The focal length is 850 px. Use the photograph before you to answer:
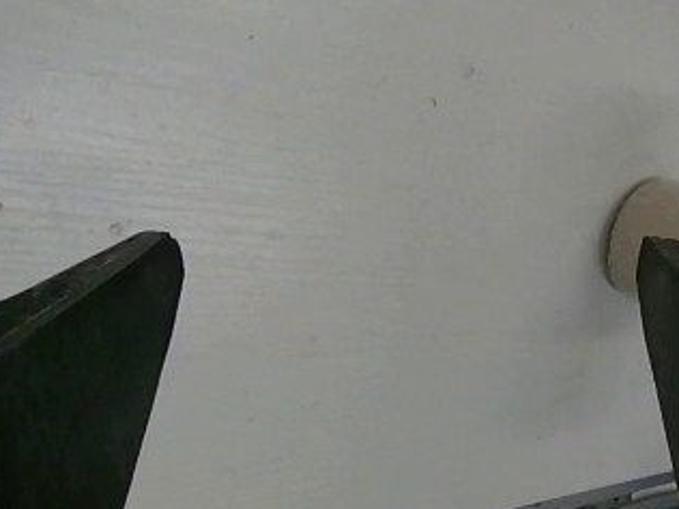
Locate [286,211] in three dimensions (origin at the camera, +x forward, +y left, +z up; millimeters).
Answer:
(298, 18, 15)

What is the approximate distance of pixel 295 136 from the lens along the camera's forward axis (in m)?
0.291

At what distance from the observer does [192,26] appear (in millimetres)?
259

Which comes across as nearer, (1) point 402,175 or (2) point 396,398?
(1) point 402,175

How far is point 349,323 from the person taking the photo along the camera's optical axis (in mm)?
329

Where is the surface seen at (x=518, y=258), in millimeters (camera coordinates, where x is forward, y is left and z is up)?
(368, -79, -2)

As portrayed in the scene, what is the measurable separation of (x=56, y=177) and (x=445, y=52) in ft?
0.476

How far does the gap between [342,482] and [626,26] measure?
0.756ft

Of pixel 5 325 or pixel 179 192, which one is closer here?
pixel 5 325

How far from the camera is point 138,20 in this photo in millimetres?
251

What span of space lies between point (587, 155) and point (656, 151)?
0.050 meters

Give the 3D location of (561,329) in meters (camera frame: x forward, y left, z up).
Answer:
(0.399, -0.106, -0.036)

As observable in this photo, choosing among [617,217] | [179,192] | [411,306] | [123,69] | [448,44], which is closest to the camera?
[123,69]

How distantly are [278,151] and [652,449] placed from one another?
30.8cm

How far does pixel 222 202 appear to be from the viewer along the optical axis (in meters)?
0.285

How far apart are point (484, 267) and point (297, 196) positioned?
100 millimetres

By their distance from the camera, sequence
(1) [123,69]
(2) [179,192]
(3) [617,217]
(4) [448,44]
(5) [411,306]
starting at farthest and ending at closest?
(3) [617,217] → (5) [411,306] → (4) [448,44] → (2) [179,192] → (1) [123,69]

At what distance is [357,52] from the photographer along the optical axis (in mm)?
292

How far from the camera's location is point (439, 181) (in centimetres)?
33.0

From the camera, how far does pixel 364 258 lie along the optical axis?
32.3 cm

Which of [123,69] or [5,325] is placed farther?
[123,69]

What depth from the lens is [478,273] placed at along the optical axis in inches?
14.07

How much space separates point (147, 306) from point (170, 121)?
0.449 ft
